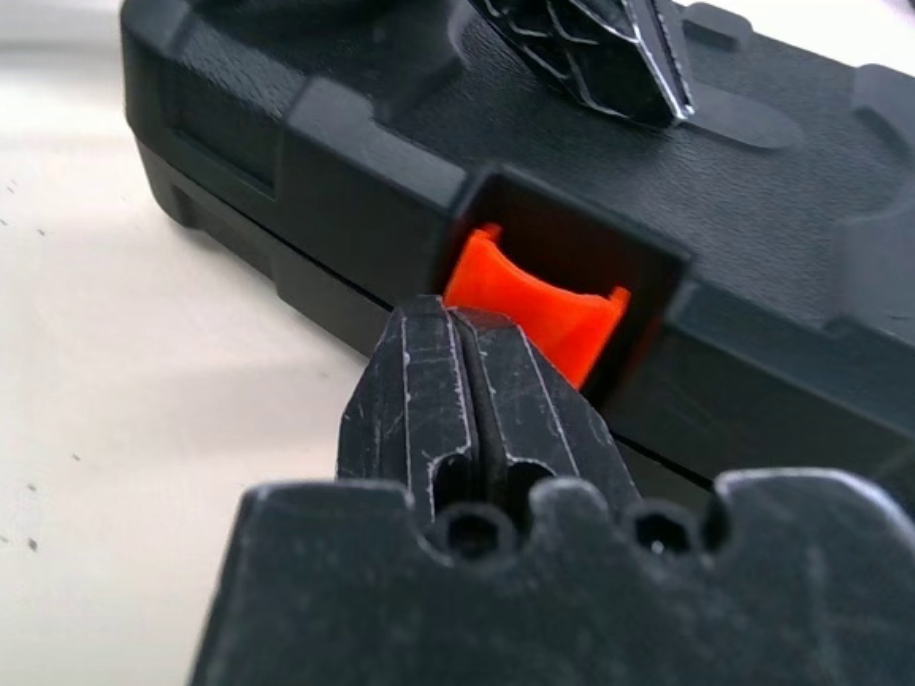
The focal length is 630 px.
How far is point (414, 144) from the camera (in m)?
0.114
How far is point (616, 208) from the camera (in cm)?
10.5
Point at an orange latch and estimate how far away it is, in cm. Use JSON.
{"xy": [571, 325], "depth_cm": 9.8}
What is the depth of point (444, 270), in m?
0.114
